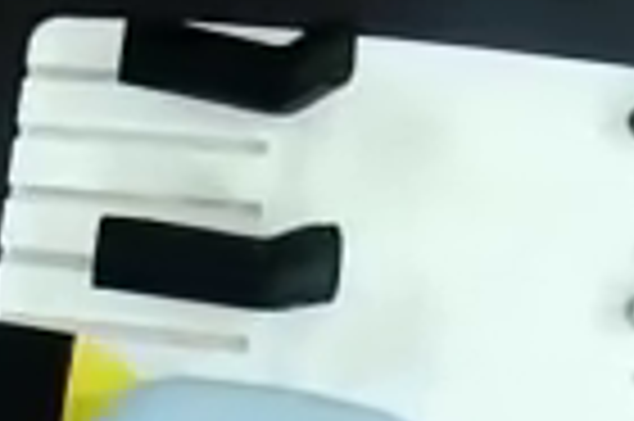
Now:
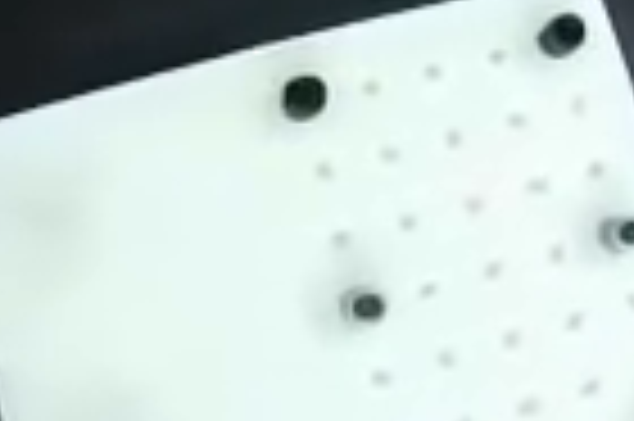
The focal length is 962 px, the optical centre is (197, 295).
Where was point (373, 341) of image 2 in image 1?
out of view
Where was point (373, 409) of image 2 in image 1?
[624, 403]
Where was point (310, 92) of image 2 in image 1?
out of view
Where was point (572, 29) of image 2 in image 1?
out of view
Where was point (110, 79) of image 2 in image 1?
[489, 43]
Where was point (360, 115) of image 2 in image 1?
out of view
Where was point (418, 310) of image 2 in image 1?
out of view
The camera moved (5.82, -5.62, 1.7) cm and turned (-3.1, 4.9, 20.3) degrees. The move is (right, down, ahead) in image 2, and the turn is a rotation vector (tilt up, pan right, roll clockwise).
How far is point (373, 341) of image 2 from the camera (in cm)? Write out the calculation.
Match in image 1: out of view, so can't triangulate
Depth by eye: about 26.3 cm
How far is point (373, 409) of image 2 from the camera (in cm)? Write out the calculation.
Match in image 1: (624, 403)
Lens distortion: too large to triangulate
Depth by eye: about 26.2 cm
